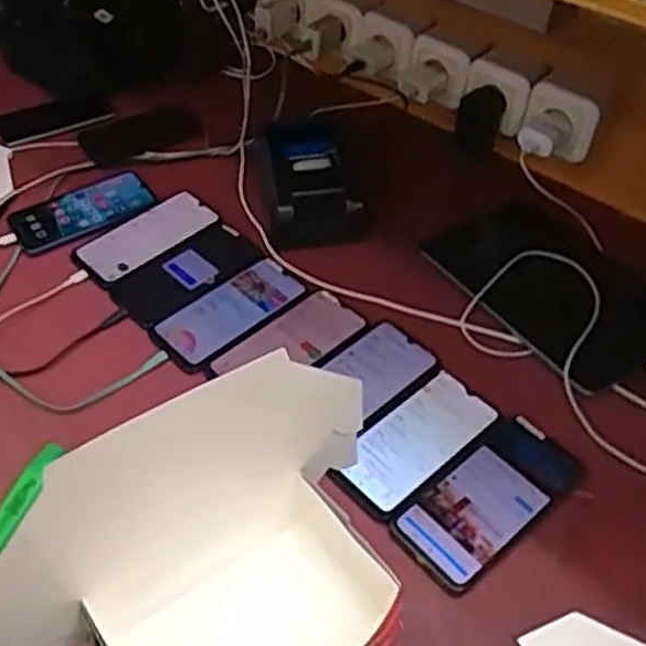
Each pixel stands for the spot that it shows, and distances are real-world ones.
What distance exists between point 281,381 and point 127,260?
0.41 meters

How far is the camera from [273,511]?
1.942 feet

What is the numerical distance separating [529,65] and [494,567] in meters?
0.55

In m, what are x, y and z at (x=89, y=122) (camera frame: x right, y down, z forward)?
(-0.324, -0.279, 1.059)

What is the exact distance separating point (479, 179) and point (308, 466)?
519 mm

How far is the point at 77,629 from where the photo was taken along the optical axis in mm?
517

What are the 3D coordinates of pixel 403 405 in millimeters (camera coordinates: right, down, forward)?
(74, 77, 751)

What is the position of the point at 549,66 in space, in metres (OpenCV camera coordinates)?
(0.251, -0.285, 0.882)

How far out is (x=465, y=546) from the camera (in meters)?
0.66

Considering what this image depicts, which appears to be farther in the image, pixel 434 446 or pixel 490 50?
pixel 490 50

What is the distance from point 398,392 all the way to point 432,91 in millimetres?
391

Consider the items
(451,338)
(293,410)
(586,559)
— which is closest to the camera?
(293,410)

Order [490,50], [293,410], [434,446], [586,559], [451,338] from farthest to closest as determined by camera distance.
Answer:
[490,50] → [451,338] → [434,446] → [586,559] → [293,410]

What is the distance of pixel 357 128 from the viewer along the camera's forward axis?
933mm

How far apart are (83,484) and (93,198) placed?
0.56 meters

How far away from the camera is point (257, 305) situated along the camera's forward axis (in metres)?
0.84

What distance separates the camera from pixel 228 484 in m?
0.55

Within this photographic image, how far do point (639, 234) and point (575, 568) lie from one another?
0.45 m

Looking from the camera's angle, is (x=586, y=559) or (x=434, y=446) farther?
(x=434, y=446)

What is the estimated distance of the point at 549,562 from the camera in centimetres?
65.5

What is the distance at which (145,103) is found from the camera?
107.9 cm

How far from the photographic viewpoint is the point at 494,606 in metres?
0.63

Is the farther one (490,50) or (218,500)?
(490,50)
